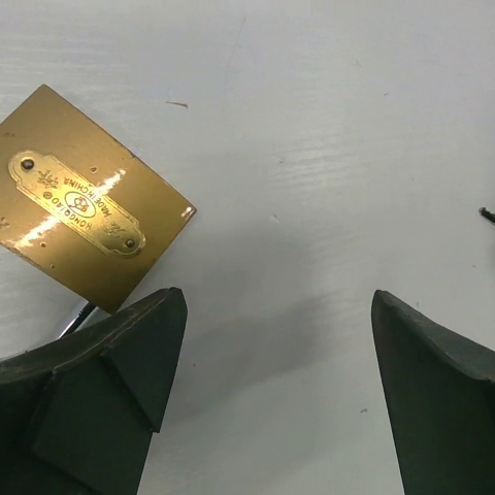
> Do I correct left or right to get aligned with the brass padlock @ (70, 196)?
left
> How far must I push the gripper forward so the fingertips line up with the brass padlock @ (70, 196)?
approximately 0.7 in
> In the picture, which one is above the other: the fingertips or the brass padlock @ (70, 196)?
the brass padlock @ (70, 196)
